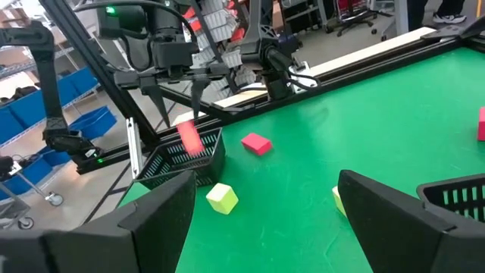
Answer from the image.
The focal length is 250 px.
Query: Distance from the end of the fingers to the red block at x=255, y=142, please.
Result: 341 mm.
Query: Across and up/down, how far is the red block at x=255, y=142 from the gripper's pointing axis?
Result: Right by 9 mm, then down by 111 mm.
